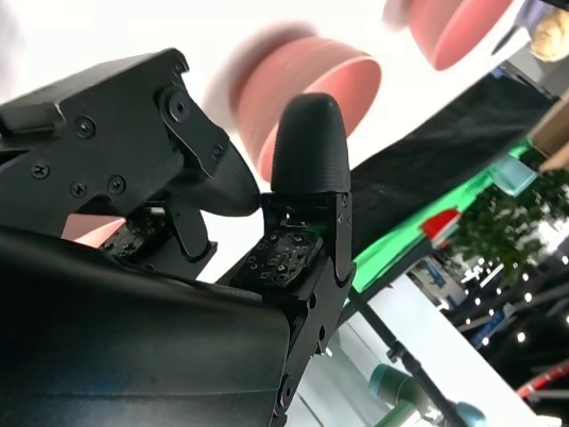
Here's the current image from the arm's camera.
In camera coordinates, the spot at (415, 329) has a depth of 65.9 inches.
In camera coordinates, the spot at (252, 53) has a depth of 11.3 inches.
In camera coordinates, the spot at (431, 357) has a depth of 64.6 inches.
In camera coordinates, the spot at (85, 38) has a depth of 7.8 inches.
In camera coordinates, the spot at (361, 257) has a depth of 33.0 inches.
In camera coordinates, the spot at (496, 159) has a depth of 38.7 inches.
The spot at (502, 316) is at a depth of 166.4 inches.
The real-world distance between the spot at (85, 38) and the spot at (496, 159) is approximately 39.0 inches.
